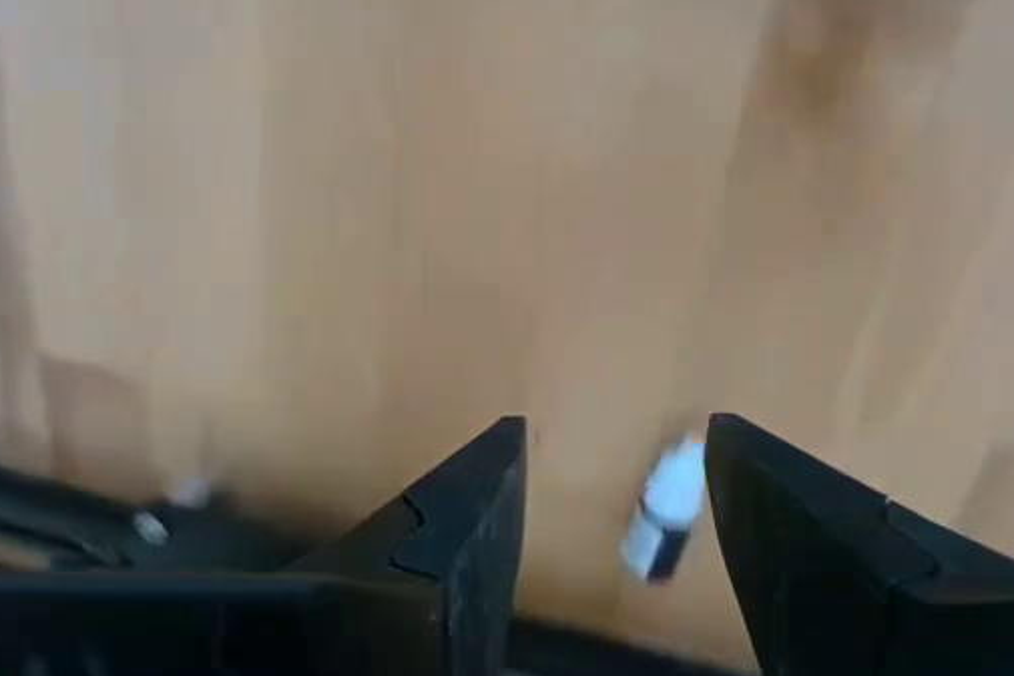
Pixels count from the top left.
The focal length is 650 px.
The small bottle is approximately 19 millimeters in width.
The small bottle is at a depth of 218 millimeters.
